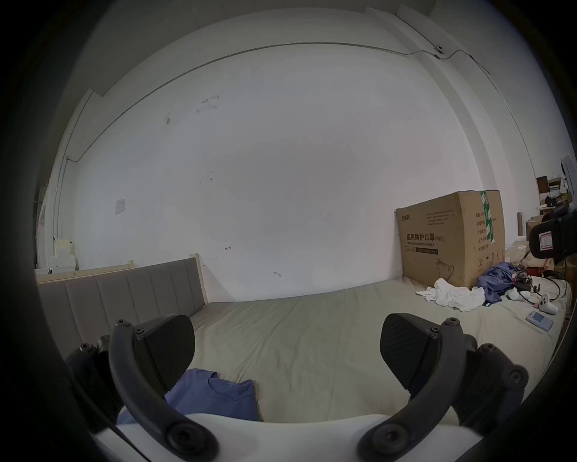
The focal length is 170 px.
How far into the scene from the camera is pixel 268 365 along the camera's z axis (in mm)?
429

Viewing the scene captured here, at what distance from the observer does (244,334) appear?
0.651m

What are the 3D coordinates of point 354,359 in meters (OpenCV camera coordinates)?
(0.197, 0.387, 0.395)

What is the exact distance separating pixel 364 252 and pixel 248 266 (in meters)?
0.813

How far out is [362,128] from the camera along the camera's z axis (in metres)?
1.118

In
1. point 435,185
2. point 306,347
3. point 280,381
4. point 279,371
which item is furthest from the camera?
point 435,185

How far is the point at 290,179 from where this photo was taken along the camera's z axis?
3.778 feet

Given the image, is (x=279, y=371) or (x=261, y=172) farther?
(x=261, y=172)

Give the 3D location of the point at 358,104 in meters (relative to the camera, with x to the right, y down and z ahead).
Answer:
(0.602, -1.099, 1.122)

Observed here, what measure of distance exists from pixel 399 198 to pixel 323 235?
65.7cm

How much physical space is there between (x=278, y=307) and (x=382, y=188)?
1079 mm

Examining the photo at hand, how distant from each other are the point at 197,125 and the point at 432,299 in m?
2.101

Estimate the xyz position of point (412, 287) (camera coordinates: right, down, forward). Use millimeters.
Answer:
(723, 329, 796)

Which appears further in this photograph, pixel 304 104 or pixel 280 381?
pixel 304 104

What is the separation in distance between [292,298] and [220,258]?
0.586 m

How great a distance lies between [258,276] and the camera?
1.150 m

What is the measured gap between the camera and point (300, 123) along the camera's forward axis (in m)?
1.157

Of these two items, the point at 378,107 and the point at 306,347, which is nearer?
the point at 306,347

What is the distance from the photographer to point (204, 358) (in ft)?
1.501

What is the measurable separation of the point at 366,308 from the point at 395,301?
0.531 ft

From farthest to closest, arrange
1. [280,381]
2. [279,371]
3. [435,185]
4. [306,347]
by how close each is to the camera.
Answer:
1. [435,185]
2. [306,347]
3. [279,371]
4. [280,381]

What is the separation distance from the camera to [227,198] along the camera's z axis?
1.181 m

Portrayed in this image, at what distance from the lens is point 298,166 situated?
3.771ft
